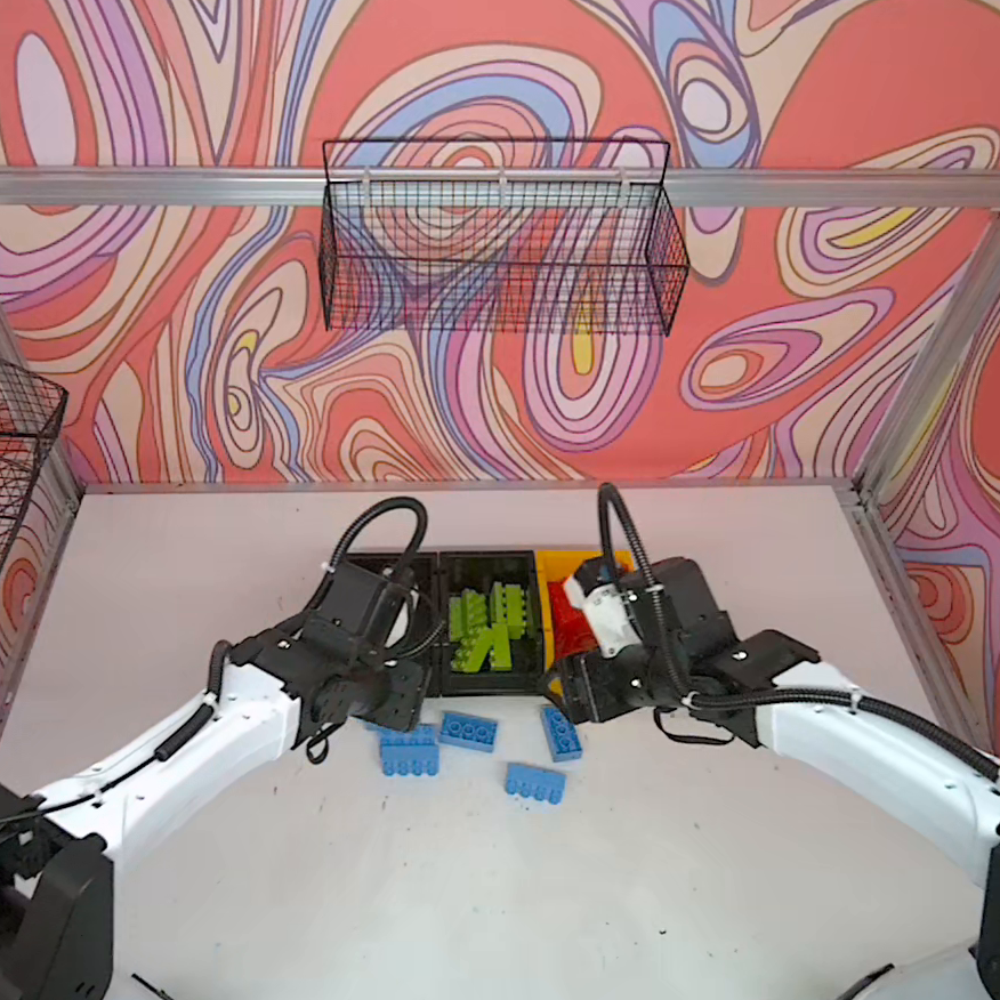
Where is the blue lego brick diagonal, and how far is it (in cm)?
(526, 779), 92.0 cm
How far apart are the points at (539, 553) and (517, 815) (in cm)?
32.3
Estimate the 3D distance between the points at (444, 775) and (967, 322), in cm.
86.4
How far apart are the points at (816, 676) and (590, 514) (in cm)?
23.5
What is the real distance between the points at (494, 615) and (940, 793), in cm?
62.0
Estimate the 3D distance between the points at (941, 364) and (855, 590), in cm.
31.8
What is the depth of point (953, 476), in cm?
110.0
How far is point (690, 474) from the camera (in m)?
1.28
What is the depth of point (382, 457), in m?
1.25
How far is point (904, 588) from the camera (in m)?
1.19
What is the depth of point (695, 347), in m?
1.13
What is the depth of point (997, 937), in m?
0.46
